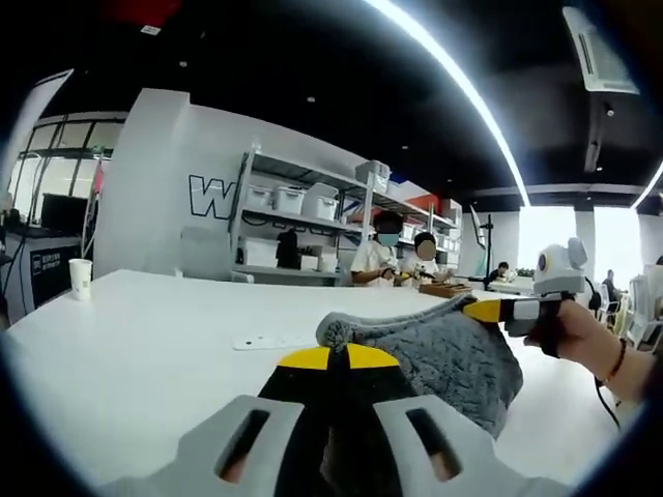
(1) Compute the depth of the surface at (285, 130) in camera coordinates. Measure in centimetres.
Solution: Estimated at 267.2 centimetres.
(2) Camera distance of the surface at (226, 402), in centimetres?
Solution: About 17.4 centimetres.
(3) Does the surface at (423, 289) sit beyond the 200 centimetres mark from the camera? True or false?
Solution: False.
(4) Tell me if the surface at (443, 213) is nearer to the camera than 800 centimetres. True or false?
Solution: True.
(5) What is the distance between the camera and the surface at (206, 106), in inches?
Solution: Somewhere near 79.9 inches.
